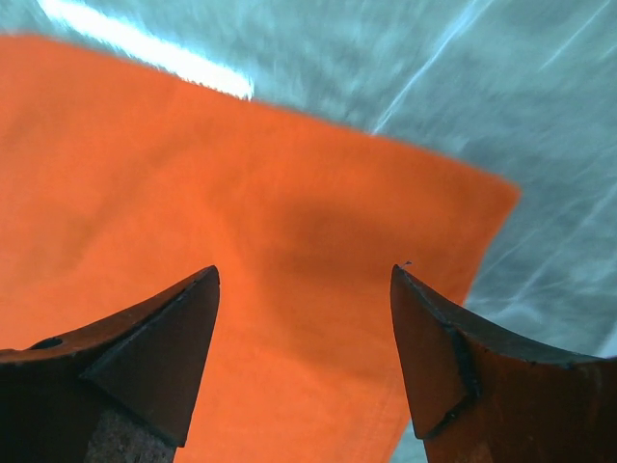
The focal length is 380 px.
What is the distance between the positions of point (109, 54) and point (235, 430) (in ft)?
0.709

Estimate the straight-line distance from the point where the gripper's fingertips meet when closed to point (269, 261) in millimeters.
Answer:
53

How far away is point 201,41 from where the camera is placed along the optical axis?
0.169m

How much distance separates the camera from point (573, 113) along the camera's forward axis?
0.575 feet

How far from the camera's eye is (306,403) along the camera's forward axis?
22.4 cm

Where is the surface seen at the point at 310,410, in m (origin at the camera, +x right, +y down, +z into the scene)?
(-0.003, 0.108, 0.225)

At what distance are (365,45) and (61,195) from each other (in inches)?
6.53

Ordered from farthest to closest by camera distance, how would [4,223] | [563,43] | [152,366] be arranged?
[4,223] → [563,43] → [152,366]

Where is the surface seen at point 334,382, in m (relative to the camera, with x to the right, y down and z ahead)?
(0.010, 0.089, 0.219)

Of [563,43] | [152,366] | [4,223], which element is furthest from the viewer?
[4,223]

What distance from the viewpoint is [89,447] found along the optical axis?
70 millimetres

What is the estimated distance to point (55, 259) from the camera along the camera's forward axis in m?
0.200

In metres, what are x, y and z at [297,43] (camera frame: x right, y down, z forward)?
(-0.008, -0.083, 0.168)

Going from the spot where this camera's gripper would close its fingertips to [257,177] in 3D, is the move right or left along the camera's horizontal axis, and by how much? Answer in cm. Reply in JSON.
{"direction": "left", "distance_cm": 2.3}

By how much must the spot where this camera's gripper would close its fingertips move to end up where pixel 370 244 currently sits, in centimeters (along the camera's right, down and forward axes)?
(3.3, -1.1, 4.6)

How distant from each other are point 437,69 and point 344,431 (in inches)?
8.17

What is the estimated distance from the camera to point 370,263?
198 mm

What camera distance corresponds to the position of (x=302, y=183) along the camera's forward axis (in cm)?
18.7

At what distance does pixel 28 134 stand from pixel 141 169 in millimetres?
56

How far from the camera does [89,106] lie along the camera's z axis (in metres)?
0.178

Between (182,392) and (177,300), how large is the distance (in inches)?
1.09

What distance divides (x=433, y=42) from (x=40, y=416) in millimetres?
183

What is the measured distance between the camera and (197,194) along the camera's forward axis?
0.189 meters

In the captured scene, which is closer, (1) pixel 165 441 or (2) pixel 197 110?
(1) pixel 165 441

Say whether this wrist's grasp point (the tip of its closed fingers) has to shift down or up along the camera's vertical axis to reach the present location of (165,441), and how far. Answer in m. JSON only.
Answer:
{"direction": "down", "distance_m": 0.037}

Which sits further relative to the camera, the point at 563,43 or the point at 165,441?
the point at 563,43
